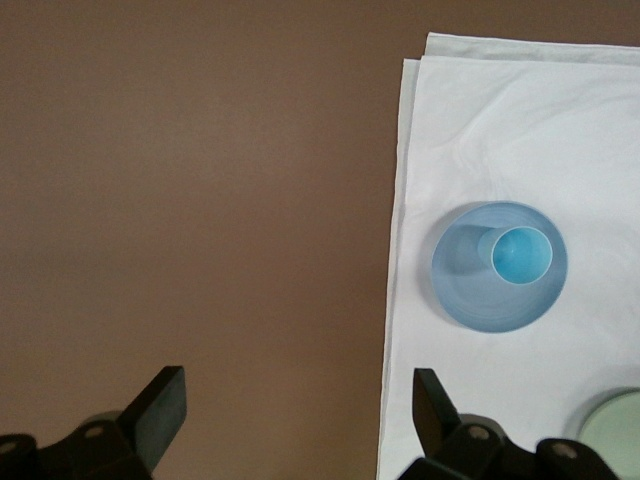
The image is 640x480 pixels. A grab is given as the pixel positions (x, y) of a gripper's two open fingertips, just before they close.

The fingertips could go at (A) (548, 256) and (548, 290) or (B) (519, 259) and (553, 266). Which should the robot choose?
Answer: B

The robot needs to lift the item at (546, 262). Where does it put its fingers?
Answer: [[498, 279], [526, 222]]

